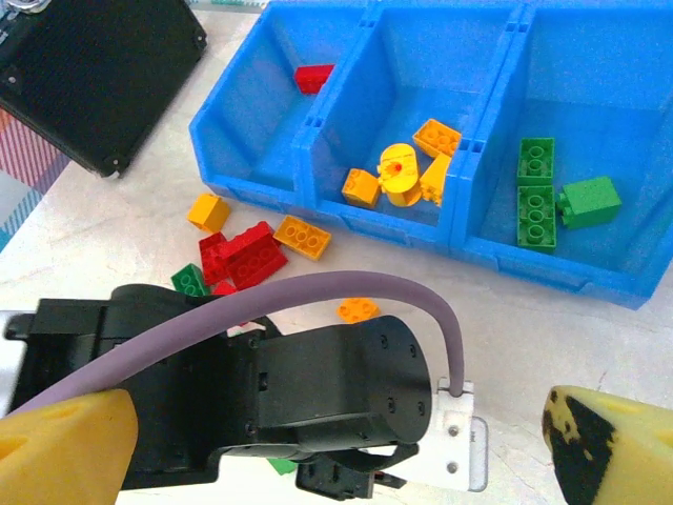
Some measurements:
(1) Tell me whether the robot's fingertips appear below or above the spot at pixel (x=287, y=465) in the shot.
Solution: above
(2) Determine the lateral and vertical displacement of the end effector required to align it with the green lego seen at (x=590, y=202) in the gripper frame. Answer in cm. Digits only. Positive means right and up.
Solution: (22.8, -4.8)
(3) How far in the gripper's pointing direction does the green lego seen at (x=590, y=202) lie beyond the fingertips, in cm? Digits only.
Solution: 28.1
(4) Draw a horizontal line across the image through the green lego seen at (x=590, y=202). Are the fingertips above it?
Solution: no
